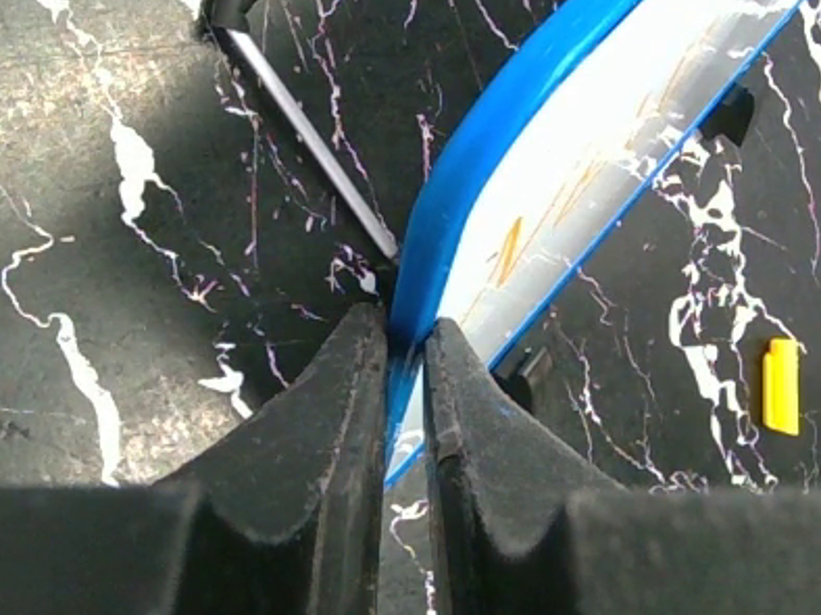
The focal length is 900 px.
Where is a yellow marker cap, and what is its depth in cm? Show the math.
Position in the image: (786, 351)
Opposite edges: (781, 338), (781, 430)
Size in the image = 430 - 338 = 92 px
True size: about 4.0 cm
Depth = focal length * true size / size in the image = 900 * 4.0 / 92 = 39.1 cm
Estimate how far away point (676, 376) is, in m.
0.37
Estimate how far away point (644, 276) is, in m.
0.36
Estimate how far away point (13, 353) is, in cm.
24.3
